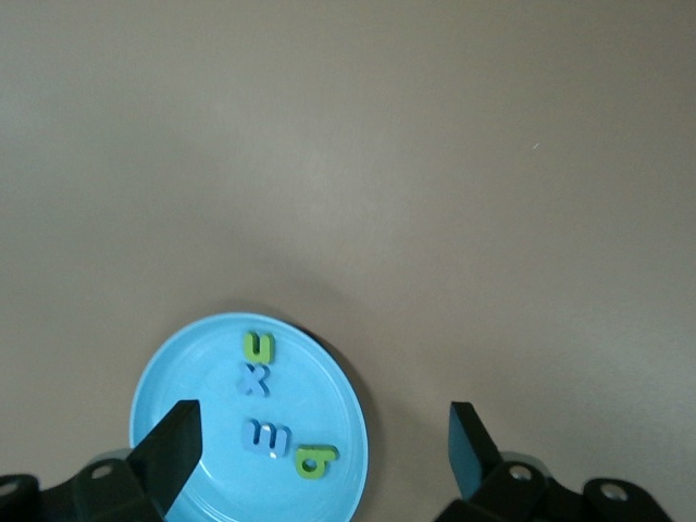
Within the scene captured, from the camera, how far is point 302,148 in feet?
1.136

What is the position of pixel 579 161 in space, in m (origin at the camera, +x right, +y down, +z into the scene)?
(0.165, -0.075, 0.303)

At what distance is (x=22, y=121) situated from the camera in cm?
40.4

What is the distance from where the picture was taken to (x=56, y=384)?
39.2cm

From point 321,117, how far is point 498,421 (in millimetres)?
273

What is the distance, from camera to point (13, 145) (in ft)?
1.332

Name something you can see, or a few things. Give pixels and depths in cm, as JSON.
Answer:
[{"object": "sky blue plate", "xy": [189, 364], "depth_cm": 35.1}]

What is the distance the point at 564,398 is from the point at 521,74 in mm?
241

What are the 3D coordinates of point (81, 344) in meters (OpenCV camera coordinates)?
(-0.250, 0.073, 0.387)

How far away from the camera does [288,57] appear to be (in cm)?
35.0

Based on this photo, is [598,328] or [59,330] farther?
[59,330]

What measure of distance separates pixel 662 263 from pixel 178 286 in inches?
14.81

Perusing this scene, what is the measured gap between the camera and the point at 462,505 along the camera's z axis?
0.281 feet

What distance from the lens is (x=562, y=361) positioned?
0.303 m

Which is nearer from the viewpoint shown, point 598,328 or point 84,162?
point 598,328

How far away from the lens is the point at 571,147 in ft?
0.999

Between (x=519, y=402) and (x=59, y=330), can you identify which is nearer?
(x=519, y=402)

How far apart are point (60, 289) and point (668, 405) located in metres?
0.509
